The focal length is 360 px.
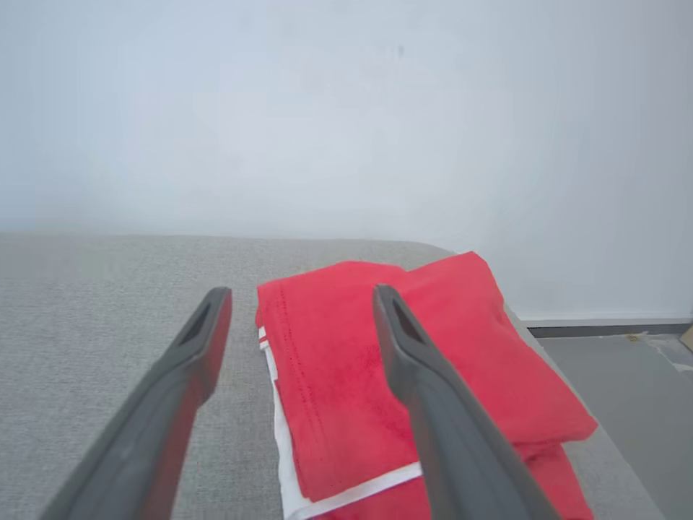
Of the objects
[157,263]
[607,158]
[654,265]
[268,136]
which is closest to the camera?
[157,263]

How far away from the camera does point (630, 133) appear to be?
23.13 inches

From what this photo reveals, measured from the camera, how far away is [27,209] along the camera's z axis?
475mm

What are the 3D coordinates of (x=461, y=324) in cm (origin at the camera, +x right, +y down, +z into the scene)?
(7.6, 4.3, 24.1)

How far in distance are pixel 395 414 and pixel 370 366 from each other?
32 millimetres

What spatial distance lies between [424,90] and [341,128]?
0.392 feet

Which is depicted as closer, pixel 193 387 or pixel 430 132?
pixel 193 387

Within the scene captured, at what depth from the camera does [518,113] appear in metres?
0.54

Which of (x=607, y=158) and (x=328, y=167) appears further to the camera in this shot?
(x=607, y=158)

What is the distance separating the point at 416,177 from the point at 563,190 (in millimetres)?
258

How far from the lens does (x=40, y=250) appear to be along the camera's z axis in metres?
0.34

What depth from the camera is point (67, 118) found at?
428 millimetres

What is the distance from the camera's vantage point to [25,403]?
19.9cm

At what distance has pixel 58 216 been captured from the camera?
490 mm

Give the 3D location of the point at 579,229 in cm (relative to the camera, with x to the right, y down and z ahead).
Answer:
(41.4, -5.4, 67.5)

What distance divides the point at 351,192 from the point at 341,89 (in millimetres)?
143

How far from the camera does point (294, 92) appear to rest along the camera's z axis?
18.39 inches

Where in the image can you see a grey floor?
[644,390]
